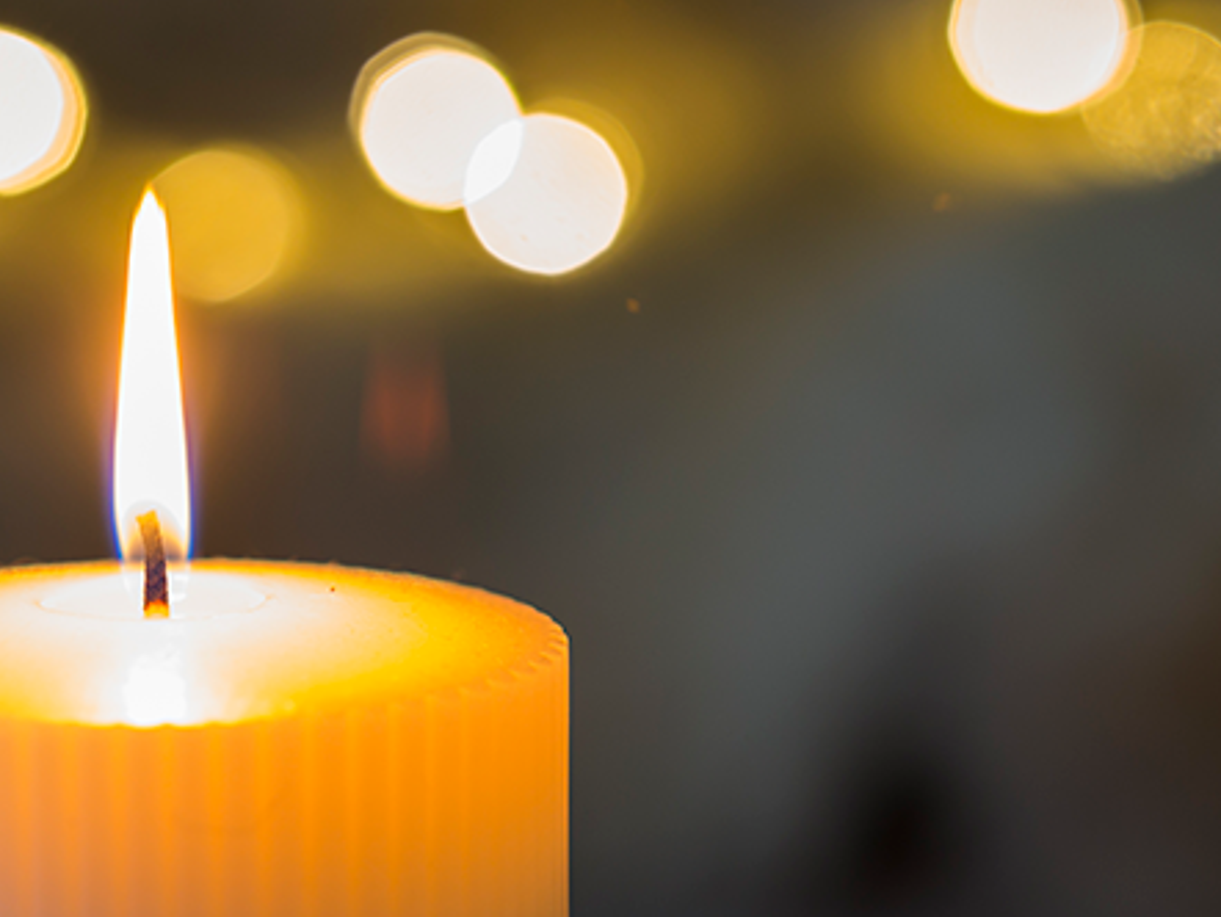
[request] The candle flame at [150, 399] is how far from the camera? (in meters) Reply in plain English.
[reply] I'd say 0.316 m.
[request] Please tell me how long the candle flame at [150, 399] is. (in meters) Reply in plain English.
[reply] I make the candle flame at [150, 399] about 0.033 m.
